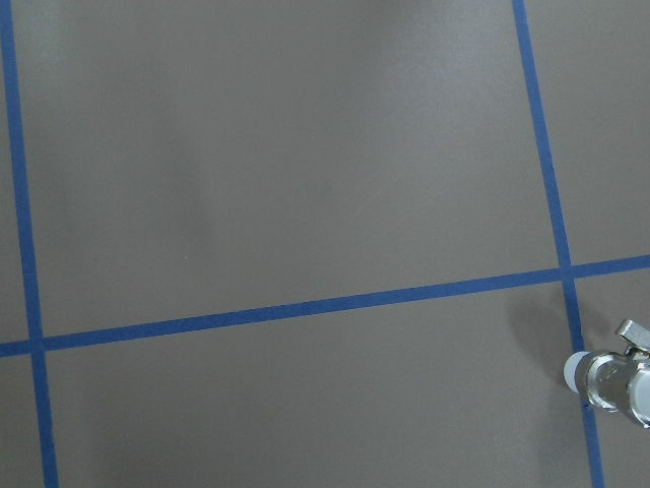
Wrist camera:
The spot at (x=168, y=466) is 0.0 cm above the work surface.
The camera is 35.7 cm above the work surface.
